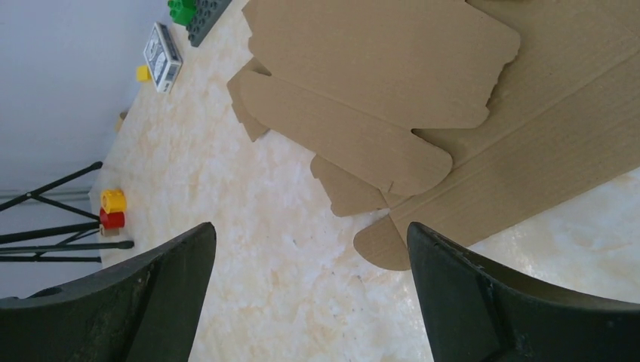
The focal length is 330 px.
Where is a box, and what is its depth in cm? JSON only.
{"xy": [163, 58], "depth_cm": 48.7}
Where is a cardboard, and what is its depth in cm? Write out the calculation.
Position in the image: (367, 146)
Edges: (326, 159), (351, 107)
Size in the image = sqrt((351 - 326)^2 + (159 - 107)^2) = 58 px
True size: about 5.0 cm
Distance from the camera = focal length * true size / size in the image = 330 * 5.0 / 58 = 28.4 cm
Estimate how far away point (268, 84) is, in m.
0.341
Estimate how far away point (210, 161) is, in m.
0.446
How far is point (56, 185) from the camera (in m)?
0.730
